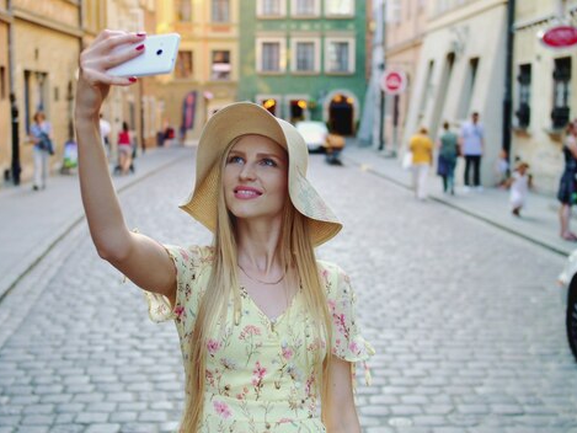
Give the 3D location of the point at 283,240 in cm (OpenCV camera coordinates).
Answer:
(-2, 7, 291)

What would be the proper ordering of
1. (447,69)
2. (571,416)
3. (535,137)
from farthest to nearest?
(447,69)
(535,137)
(571,416)

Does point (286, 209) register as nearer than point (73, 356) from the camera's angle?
Yes

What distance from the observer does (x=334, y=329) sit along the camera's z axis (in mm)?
2873

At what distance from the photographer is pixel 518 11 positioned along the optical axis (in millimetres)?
23706

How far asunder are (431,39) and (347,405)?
1266 inches

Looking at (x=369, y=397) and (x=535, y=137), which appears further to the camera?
(x=535, y=137)

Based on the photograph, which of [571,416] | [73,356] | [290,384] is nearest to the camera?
[290,384]

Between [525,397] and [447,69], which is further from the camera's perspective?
[447,69]

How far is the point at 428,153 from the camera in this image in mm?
21083

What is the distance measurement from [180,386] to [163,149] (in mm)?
41371

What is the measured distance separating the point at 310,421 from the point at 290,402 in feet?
0.26

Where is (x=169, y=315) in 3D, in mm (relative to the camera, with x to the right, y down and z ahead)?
(-360, 299, 2838)

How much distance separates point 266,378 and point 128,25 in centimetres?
3944

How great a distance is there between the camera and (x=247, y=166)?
9.23 feet

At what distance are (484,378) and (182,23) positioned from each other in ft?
170

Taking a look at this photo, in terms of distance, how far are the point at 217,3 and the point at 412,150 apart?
3791 centimetres

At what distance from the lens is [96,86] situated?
92.1 inches

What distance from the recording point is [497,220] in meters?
16.4

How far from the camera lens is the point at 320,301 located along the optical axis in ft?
9.18

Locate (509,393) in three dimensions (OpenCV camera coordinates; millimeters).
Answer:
(1531, 1221, 6525)

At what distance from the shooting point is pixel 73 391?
6414mm

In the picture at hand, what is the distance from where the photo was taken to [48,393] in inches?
251
